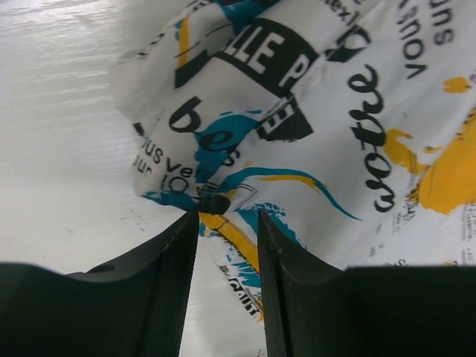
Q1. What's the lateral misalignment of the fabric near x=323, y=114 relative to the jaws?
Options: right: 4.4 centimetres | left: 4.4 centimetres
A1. right: 4.4 centimetres

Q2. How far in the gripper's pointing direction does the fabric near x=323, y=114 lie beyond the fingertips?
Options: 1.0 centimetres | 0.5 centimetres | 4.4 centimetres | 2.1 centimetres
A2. 2.1 centimetres

